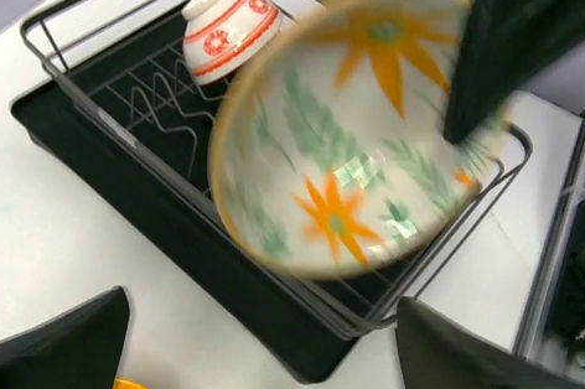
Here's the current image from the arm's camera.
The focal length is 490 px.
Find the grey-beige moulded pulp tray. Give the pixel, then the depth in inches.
I can't find the grey-beige moulded pulp tray in this picture.
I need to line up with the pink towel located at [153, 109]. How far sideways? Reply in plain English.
There isn't a pink towel in this view.
What is the distance that the fingertips are from the small red-and-white patterned bowl? Reply in plain English.
I'd put it at 14.6 in.
